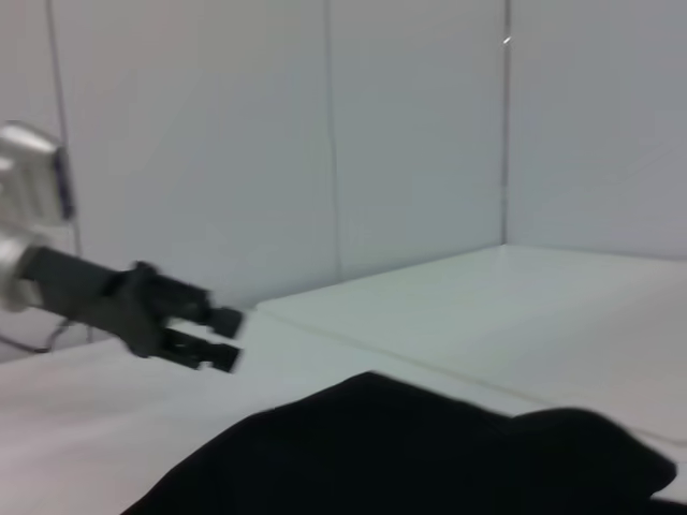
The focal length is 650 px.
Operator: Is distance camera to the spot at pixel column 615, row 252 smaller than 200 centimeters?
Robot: yes
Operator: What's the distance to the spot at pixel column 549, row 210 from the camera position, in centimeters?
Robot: 119.4 centimeters
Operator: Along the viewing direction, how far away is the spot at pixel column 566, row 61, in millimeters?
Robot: 1113 millimeters
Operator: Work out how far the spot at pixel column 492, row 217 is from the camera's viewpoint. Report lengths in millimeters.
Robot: 1249 millimeters
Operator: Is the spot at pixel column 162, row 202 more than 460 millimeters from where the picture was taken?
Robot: yes
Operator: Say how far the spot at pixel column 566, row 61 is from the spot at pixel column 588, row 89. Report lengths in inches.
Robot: 2.5 inches
